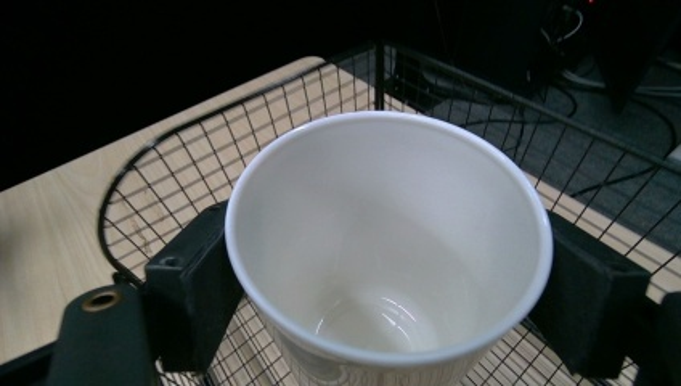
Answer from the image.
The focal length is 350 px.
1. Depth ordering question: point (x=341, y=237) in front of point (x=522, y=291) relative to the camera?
no
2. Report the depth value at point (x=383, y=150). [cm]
Maybe 9.4 centimetres.
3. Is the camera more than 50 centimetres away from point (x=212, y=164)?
no
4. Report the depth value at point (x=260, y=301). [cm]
Estimated at 5.7 centimetres.
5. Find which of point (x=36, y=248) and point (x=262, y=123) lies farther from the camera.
That's point (x=262, y=123).
